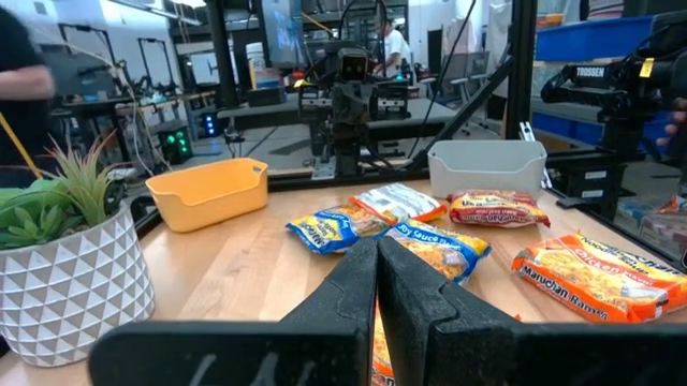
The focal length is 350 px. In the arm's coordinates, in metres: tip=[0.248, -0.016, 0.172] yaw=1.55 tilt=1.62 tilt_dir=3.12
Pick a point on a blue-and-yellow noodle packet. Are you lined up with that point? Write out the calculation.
Blue-and-yellow noodle packet: pixel (330, 229)
Spot straight below the gripper: below the image
Gap right in the image ≈ -0.049 m
Gap up in the image ≈ 0.349 m
Image right, in the arm's axes = (cos(yaw), sin(yaw)) = (cos(1.55), sin(1.55)) = (0.021, 1.000)
Image up, in the arm's axes = (-sin(yaw), cos(yaw)) = (-1.000, 0.021)
Move = gap right · image right + gap up · image up = -0.049 · (0.021, 1.000) + 0.349 · (-1.000, 0.021) = (-0.350, -0.042) m
Goal = tip + move = (0.248, -0.016) + (-0.350, -0.042) = (-0.102, -0.058) m
Length of the move = √((-0.350)² + (-0.042)²) = 0.353 m
Lined up (within 0.02 m)? 0.353 ≥ 0.02, so no
